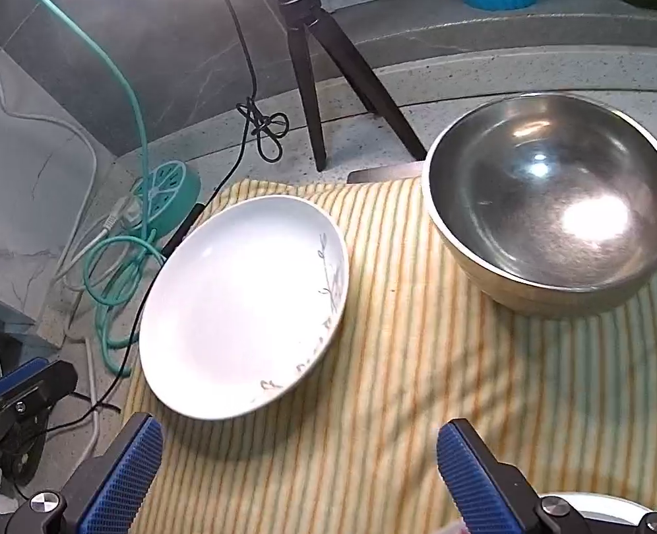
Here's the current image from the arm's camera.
Estimate depth: the point at (122, 164). (Unit: millimetres)
573
Based on this photo, what's the distance between the point at (421, 422) and the point at (122, 164)? (Unit: millimetres)
579
Is the point at (157, 532) nearer the camera than the point at (145, 95) is? Write 1 for yes and 0 for no.
1
The point at (594, 390) — depth? (Unit: millimetres)
177
